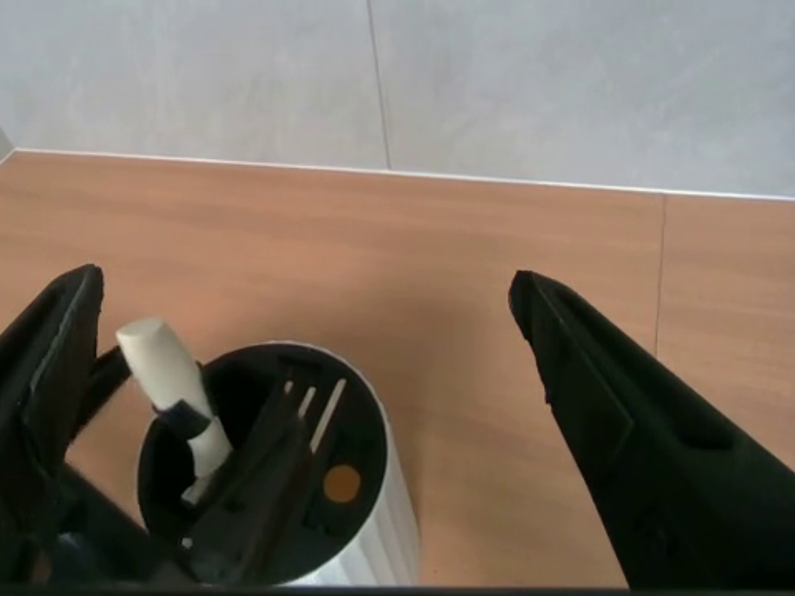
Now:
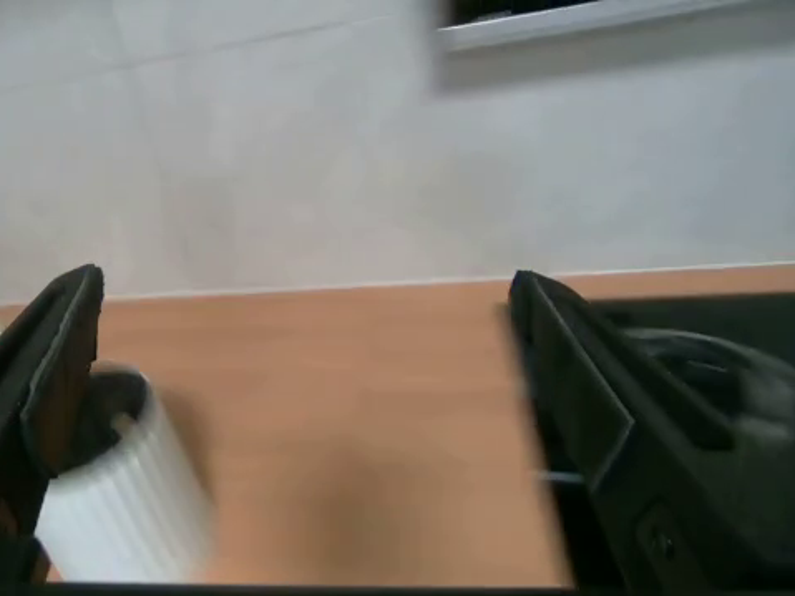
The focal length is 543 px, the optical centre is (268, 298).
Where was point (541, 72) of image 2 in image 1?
out of view
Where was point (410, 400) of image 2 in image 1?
[764, 429]
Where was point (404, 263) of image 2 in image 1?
[752, 177]
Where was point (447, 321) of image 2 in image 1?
out of view
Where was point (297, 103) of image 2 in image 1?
out of view
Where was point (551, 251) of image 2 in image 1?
out of view
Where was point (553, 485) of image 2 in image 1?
out of view
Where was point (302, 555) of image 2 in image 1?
out of view
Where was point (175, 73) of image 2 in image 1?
out of view
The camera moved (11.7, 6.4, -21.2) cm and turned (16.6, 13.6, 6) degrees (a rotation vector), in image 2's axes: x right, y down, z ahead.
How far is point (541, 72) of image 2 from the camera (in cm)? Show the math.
In image 1: out of view, so can't triangulate
Depth by eye ≈ 65.6 cm
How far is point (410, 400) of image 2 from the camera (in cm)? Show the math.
In image 1: (764, 429)
Lens distortion: too large to triangulate
Depth by eye ≈ 65.3 cm
